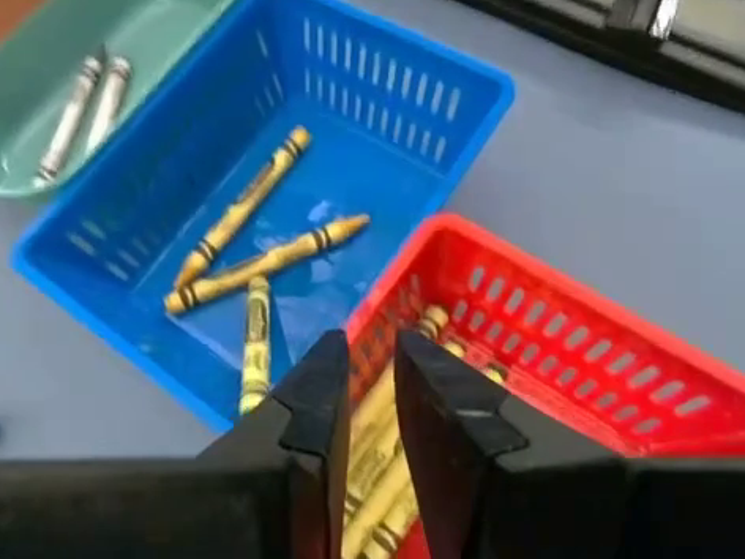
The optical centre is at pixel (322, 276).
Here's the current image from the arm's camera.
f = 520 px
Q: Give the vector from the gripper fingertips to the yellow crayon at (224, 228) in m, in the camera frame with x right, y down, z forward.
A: [-0.051, -0.037, 0.113]
